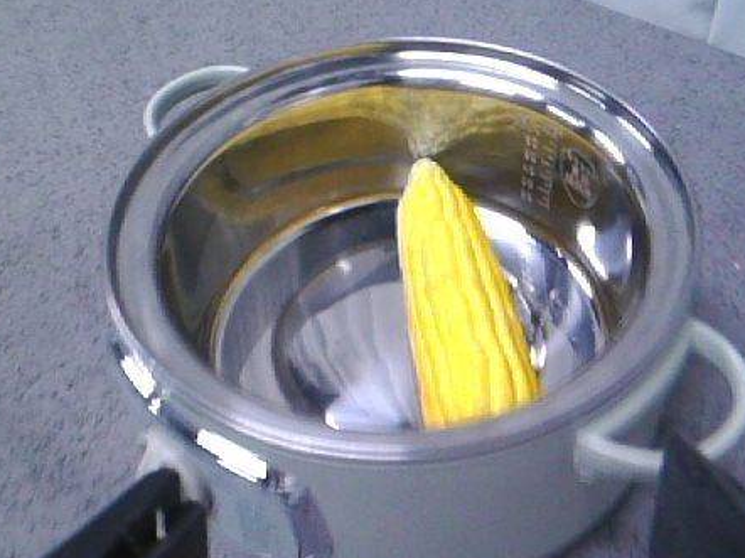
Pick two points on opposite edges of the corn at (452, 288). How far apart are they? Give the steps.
Actual size ≈ 4.5 cm
Endpoints: (405, 296), (505, 281)
Size in pixels = √((505 − 405)² + (296 − 281)²) = 101 px
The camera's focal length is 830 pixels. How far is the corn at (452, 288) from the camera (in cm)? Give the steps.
Distance = focal length × actual size ÷ size in pixels = 830 × 4.5 ÷ 101 = 37.0 cm
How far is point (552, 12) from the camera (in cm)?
66.7
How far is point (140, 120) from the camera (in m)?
0.594
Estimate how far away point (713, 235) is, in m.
0.507
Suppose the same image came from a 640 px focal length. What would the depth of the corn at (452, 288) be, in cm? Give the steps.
Distance = focal length × actual size ÷ size in pixels = 640 × 4.5 ÷ 101 = 28.5 cm
